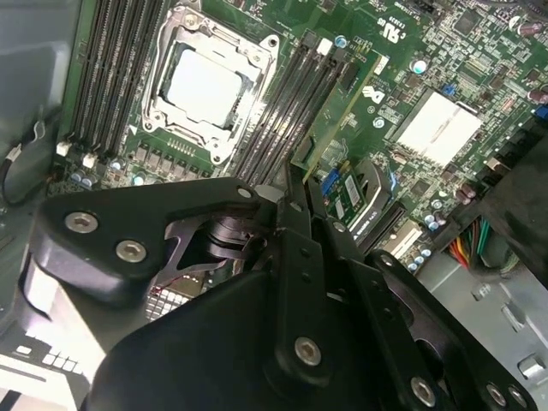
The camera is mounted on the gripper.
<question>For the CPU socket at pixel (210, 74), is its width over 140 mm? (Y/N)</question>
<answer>N</answer>
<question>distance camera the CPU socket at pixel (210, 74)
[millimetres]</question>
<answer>It's roughly 227 mm from the lens.</answer>
